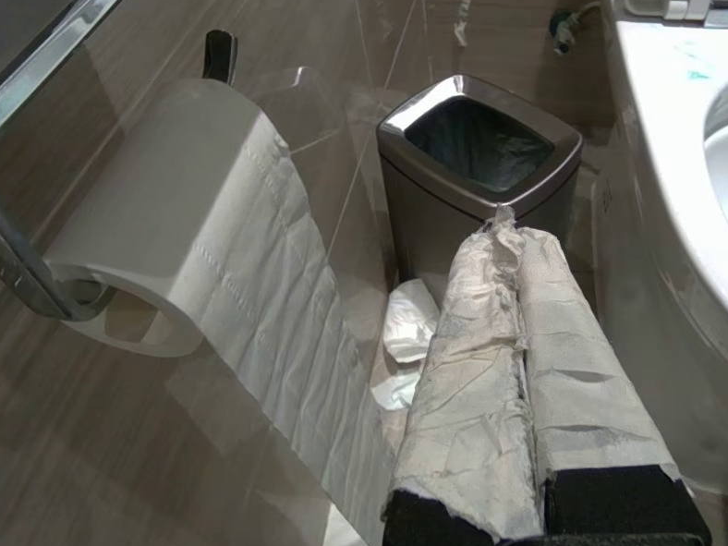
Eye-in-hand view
depth order point (303, 59) vs point (435, 151) - farther:
Point (435, 151).
point (285, 318) depth value:
12.0 in.
measured depth of point (685, 142):
19.2 in.
depth of point (6, 19):
6.2 in.
distant one of point (144, 167), point (314, 127):
Point (314, 127).
